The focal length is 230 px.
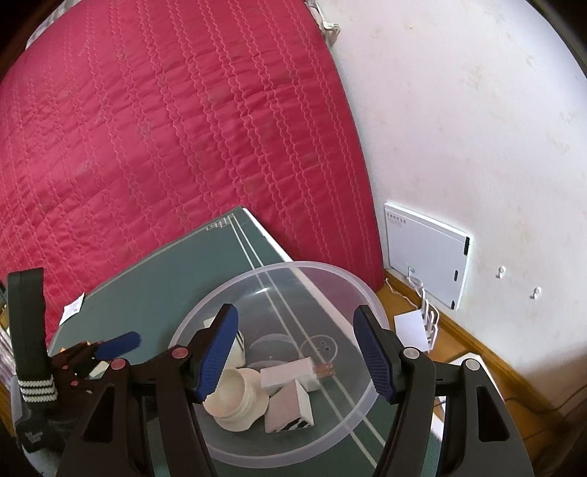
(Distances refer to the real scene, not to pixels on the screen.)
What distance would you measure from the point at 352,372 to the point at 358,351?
2.2cm

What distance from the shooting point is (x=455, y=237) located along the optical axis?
1.880 feet

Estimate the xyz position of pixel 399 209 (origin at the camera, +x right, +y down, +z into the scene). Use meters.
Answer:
(0.399, -0.149, 0.784)

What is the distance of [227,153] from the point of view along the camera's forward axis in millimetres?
625

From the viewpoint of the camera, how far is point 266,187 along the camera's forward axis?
2.317 feet

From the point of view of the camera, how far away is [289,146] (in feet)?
2.250

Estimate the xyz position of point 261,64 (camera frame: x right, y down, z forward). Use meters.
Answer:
(-0.105, -0.587, 0.540)

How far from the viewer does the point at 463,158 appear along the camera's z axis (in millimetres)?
439

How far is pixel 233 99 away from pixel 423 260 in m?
0.864

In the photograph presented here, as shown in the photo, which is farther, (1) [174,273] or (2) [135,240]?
(2) [135,240]

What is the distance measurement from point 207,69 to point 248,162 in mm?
347

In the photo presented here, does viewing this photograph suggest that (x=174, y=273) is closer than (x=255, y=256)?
No

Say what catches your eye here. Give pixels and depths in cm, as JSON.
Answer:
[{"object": "white flat panel", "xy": [426, 253], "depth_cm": 73.9}]

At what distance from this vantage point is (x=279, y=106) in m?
0.621

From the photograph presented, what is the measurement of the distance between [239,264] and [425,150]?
1.999ft

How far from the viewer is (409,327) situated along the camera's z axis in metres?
0.852

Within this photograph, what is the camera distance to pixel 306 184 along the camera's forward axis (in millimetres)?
752

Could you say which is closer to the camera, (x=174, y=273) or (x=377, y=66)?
(x=174, y=273)
